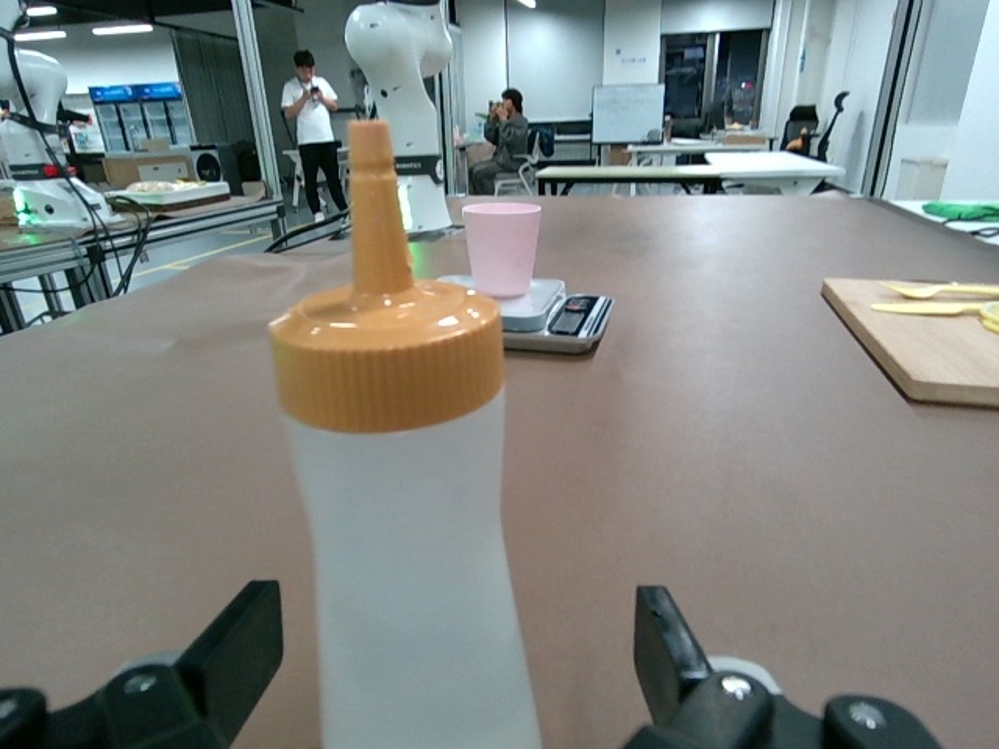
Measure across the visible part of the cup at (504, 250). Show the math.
Physical size ≈ 6.5 cm
Opposite edges: (469, 250), (536, 250)
Apparent size = 536 − 469 = 67 px
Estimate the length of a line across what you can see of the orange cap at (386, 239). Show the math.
Physical size ≈ 6.4 cm
Opposite edges: (386, 124), (386, 431)
Apparent size = 431 − 124 = 307 px
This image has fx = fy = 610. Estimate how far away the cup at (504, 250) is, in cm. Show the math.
Distance from the camera = focal length × physical size / apparent size = 610 × 6.5 / 67 = 59.2 cm
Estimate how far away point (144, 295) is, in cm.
79.4
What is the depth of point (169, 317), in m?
0.69
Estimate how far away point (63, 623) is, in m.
0.26
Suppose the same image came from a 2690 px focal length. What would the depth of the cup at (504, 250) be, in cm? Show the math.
Distance from the camera = focal length × physical size / apparent size = 2690 × 6.5 / 67 = 261.0 cm
